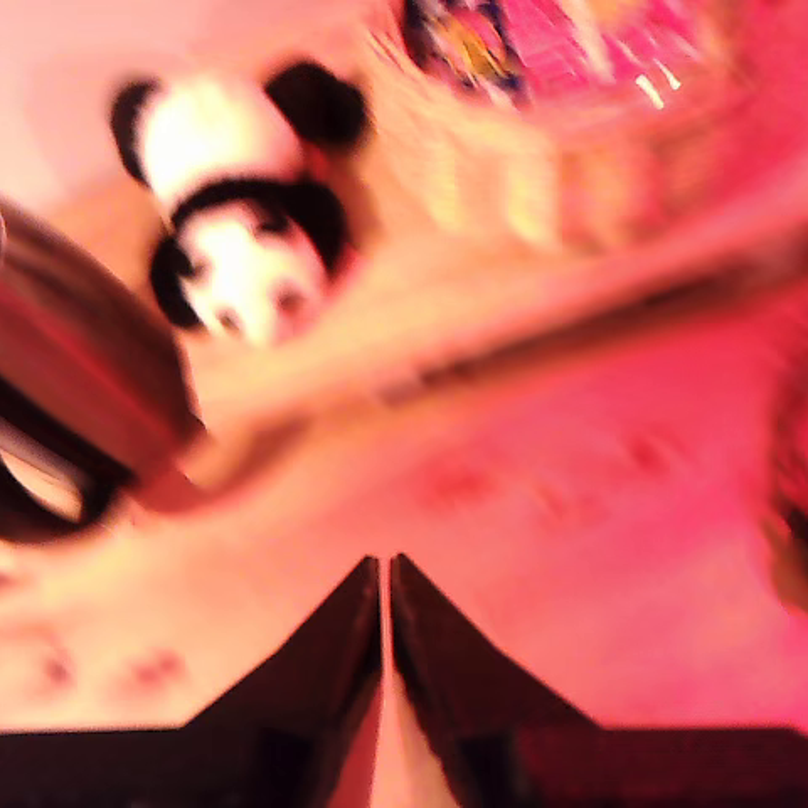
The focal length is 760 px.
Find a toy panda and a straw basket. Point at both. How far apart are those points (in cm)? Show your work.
Toy panda: pixel (248, 253), depth ≈ 39.5 cm
Straw basket: pixel (595, 175), depth ≈ 33.1 cm
Gap across the image ≈ 16.1 cm
Depth gap = 39.5 − 33.1 = 6.4 cm
Total distance = √(gap across the image² + depth gap²) = √(16.1² + 6.4²) = 17.3 cm
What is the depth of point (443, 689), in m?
0.086
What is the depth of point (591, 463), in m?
0.513
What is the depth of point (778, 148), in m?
0.417
